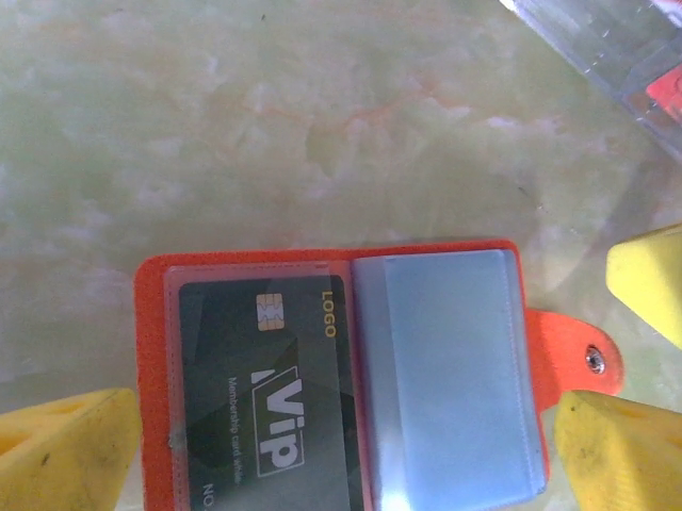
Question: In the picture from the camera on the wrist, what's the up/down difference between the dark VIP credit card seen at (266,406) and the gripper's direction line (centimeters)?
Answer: Down: 2.8 cm.

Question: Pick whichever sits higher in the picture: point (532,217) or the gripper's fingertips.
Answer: Point (532,217).

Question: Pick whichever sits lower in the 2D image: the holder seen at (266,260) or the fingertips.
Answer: The fingertips.

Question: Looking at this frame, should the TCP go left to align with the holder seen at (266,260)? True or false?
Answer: True.

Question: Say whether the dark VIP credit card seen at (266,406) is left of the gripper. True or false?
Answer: True.

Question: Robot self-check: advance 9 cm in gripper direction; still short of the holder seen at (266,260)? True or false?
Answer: False.

